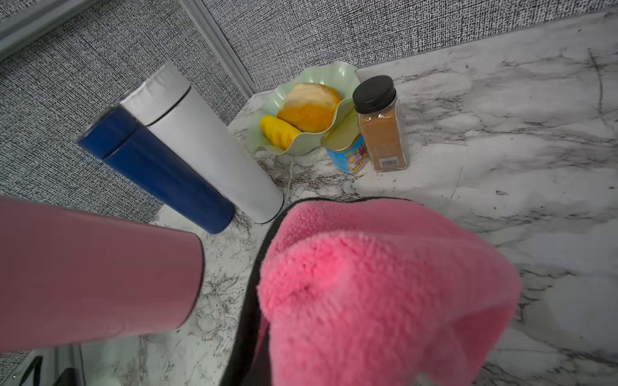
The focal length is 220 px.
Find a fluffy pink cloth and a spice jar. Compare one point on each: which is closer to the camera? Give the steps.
Fluffy pink cloth: pixel (361, 270), depth ≈ 5.8 cm
Spice jar: pixel (374, 95), depth ≈ 21.9 cm
Depths: 5.8 < 21.9
Answer: fluffy pink cloth
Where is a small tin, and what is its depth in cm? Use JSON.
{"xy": [344, 142], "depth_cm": 28.8}
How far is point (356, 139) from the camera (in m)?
0.282
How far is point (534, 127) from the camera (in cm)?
22.8
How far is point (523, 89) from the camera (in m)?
0.260
